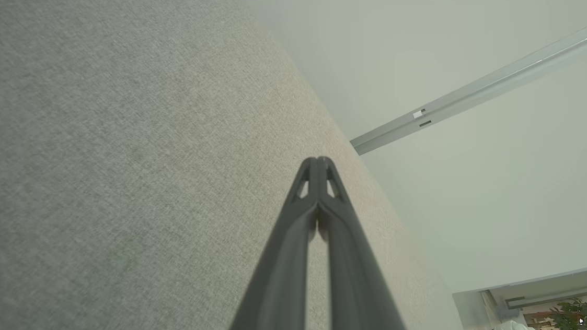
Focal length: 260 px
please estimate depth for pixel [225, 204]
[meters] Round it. about 0.20 m
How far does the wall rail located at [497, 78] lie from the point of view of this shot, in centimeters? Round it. about 59 cm
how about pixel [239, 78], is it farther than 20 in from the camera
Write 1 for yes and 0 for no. 0
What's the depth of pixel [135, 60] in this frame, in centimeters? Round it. about 18 cm
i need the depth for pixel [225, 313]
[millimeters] about 170 mm
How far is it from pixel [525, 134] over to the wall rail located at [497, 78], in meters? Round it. about 0.22 m
